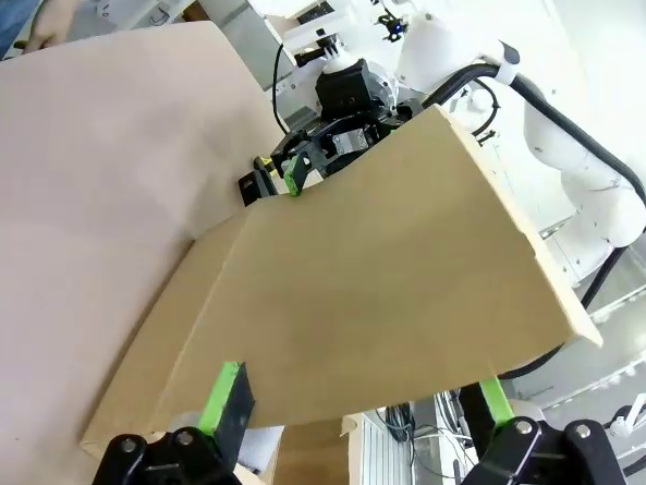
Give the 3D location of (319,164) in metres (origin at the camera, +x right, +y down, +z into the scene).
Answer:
(-0.003, -0.077, 0.384)

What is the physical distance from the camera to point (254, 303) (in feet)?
0.701

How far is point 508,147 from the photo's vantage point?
3.164m

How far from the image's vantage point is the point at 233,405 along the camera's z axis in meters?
0.116

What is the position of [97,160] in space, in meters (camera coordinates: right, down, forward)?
(-0.199, -0.072, 0.305)

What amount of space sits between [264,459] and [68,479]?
0.125m

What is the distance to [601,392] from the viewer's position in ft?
7.319

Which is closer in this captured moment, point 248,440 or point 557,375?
point 248,440

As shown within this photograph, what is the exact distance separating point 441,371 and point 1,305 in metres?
0.243

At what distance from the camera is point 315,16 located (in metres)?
2.000

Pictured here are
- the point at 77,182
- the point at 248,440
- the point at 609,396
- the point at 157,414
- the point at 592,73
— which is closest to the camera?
the point at 157,414

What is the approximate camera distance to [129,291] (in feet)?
0.933

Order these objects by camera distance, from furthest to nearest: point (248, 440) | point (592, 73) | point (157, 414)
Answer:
1. point (592, 73)
2. point (248, 440)
3. point (157, 414)

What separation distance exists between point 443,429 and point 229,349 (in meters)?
0.977

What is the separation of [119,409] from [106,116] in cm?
27.4

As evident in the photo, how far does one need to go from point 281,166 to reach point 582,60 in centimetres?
344.7

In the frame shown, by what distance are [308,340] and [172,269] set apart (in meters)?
0.224

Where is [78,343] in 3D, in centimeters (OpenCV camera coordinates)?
(-16.4, 6.8, 22.5)

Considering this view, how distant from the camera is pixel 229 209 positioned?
46.3cm

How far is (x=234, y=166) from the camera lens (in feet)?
1.709

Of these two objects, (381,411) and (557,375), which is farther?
(557,375)

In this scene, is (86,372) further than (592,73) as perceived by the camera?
No

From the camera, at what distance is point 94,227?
276 millimetres
